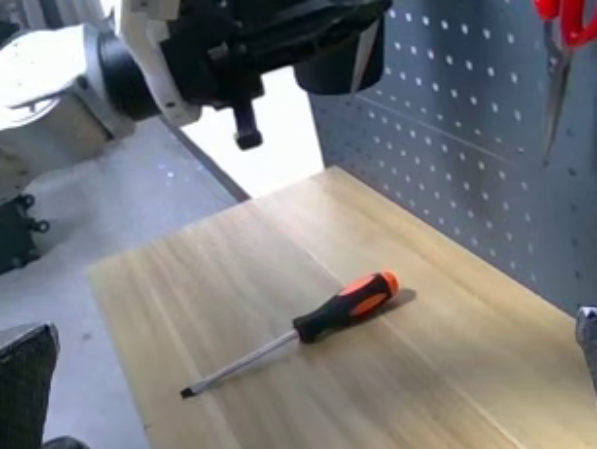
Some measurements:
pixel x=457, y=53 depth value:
54.1cm
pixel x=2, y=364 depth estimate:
8.0cm
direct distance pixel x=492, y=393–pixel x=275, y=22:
24.7cm
